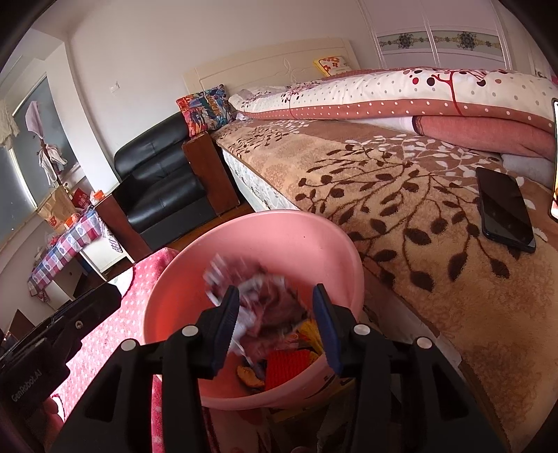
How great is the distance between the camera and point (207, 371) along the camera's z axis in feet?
0.206

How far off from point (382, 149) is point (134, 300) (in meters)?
0.470

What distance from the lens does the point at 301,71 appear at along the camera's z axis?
1582 millimetres

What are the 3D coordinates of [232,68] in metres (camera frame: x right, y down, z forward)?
(-0.390, -1.441, 1.398)

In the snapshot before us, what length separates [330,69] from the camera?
5.069 ft

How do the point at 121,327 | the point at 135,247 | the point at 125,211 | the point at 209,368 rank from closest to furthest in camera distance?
1. the point at 209,368
2. the point at 121,327
3. the point at 125,211
4. the point at 135,247

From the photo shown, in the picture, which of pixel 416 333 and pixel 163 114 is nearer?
pixel 416 333

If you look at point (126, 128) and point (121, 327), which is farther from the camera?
point (126, 128)

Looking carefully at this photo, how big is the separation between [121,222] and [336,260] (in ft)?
4.711

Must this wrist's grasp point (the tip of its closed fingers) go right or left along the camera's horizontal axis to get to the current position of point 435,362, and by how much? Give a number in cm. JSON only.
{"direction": "right", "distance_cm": 5.6}

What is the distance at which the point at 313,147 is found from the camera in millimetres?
449

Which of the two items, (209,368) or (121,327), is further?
(121,327)

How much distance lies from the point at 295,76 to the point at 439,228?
2049 millimetres

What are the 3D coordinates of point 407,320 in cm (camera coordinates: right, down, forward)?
(14.8, 9.5, 19.8)

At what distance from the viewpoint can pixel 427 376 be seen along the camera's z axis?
0.047m

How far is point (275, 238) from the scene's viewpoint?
11.05 inches

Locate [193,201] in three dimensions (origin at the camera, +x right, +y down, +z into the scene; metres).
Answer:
(-0.535, -0.224, 1.276)

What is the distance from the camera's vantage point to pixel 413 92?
0.844 feet

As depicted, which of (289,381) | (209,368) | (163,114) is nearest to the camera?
(209,368)

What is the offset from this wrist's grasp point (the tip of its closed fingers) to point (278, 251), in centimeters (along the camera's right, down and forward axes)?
(0.0, -1.6, 16.1)

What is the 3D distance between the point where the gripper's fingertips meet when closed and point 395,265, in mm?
130

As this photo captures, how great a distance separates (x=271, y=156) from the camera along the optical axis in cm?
51.1

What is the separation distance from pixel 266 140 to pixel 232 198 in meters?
0.798

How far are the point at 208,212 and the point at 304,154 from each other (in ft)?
3.498

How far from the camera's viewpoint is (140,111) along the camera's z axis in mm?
1364

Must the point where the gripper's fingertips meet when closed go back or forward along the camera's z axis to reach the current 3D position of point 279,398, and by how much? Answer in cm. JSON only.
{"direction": "back", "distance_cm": 2.7}

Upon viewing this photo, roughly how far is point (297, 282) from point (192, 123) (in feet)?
5.172
